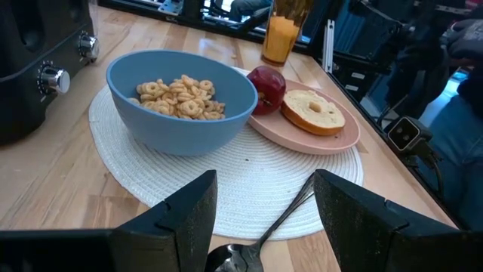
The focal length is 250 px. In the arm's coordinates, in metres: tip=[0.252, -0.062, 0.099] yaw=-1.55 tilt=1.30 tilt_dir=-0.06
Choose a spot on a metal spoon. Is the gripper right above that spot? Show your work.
Metal spoon: at (232, 258)
Spot straight below the gripper: below the picture
Error right in the picture ≈ 0.007 m
Error up in the picture ≈ 0.016 m
Picture right, in the arm's axes = (cos(yaw), sin(yaw)) = (cos(-1.55), sin(-1.55)) = (0.021, -1.000)
Picture up, in the arm's axes = (-sin(yaw), cos(yaw)) = (1.000, 0.021)
Move = error right × picture right + error up × picture up = 0.007 × (0.021, -1.000) + 0.016 × (1.000, 0.021) = (0.016, -0.007) m
Target = tip + move = (0.252, -0.062) + (0.016, -0.007) = (0.268, -0.069) m
Distance to move = √(0.016² + (-0.007)²) = 0.017 m
Lined up (within 0.02 m)? 0.017 < 0.02, so yes
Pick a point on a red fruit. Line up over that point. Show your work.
Red fruit: at (266, 78)
Spot straight below the gripper: below the picture
Error right in the picture ≈ 0.031 m
Error up in the picture ≈ 0.240 m
Picture right, in the arm's axes = (cos(yaw), sin(yaw)) = (cos(-1.55), sin(-1.55)) = (0.021, -1.000)
Picture up, in the arm's axes = (-sin(yaw), cos(yaw)) = (1.000, 0.021)
Move = error right × picture right + error up × picture up = 0.031 × (0.021, -1.000) + 0.240 × (1.000, 0.021) = (0.241, -0.026) m
Target = tip + move = (0.252, -0.062) + (0.241, -0.026) = (0.493, -0.088) m
Distance to move = √(0.241² + (-0.026)²) = 0.242 m
Lined up before moving (within 0.02 m)? 0.242 ≥ 0.02, so no
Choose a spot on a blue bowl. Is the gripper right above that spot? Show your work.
Blue bowl: at (176, 136)
Spot straight below the gripper: below the picture
Error right in the picture ≈ -0.055 m
Error up in the picture ≈ 0.098 m
Picture right, in the arm's axes = (cos(yaw), sin(yaw)) = (cos(-1.55), sin(-1.55)) = (0.021, -1.000)
Picture up, in the arm's axes = (-sin(yaw), cos(yaw)) = (1.000, 0.021)
Move = error right × picture right + error up × picture up = -0.055 × (0.021, -1.000) + 0.098 × (1.000, 0.021) = (0.097, 0.057) m
Target = tip + move = (0.252, -0.062) + (0.097, 0.057) = (0.349, -0.005) m
Distance to move = √(0.097² + 0.057²) = 0.113 m
Lined up (within 0.02 m)? 0.113 ≥ 0.02, so no
